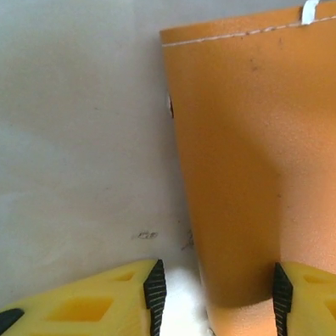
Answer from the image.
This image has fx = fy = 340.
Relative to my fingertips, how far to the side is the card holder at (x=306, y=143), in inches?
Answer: Approximately 0.9 inches to the right.
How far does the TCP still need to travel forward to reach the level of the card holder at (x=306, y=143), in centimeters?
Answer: Roughly 0.7 centimeters ahead of the tips.
